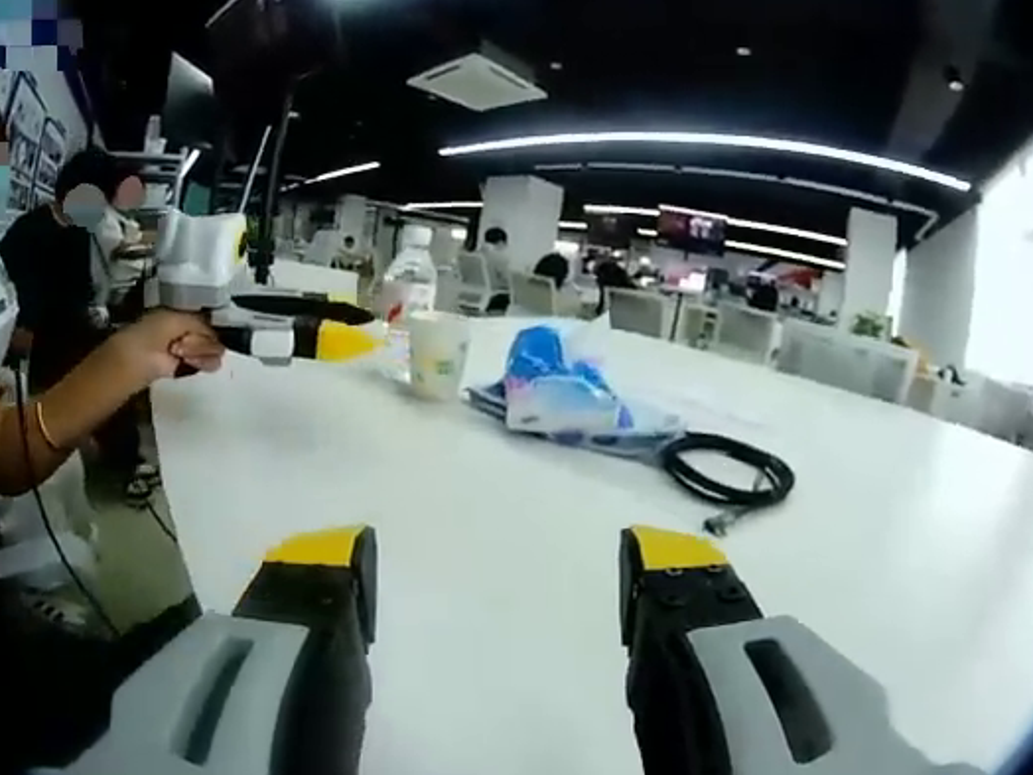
length of the paper cup - 4 inches
width across the paper cup - 2 inches
depth at the paper cup - 17 inches
